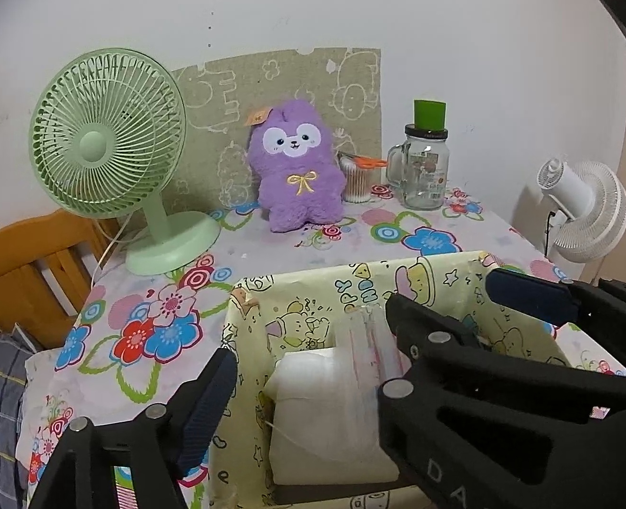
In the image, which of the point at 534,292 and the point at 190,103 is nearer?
the point at 534,292

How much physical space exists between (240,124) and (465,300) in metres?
0.450

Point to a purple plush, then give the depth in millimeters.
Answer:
(296,167), 417 millimeters

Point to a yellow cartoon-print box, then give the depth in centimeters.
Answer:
(370,276), 20.1 centimeters

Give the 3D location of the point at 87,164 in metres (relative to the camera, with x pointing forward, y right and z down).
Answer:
(0.241, -0.248, -0.104)

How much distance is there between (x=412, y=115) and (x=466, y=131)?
14.7cm

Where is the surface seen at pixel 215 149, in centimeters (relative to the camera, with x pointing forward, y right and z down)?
(48.9, -17.7, -19.2)

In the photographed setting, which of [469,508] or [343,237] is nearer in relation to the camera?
[469,508]

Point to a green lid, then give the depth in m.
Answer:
[429, 115], 0.389 m

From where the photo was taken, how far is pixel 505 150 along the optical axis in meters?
0.584

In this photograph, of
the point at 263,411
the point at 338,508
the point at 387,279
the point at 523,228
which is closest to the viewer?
the point at 338,508

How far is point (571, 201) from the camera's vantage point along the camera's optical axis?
0.485 meters

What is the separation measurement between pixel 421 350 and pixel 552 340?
119mm

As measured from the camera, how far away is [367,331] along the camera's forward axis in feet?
0.582

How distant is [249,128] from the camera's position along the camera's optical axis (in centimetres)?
48.1

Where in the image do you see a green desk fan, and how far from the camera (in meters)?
(108, 134), 0.237 meters

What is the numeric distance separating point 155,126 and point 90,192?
0.358 feet

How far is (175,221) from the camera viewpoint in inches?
18.51

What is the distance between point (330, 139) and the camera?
1.473 feet

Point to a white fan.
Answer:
(584, 210)

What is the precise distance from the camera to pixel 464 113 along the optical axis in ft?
1.718

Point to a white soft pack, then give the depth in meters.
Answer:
(322, 419), 0.143 meters

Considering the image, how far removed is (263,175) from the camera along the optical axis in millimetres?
437
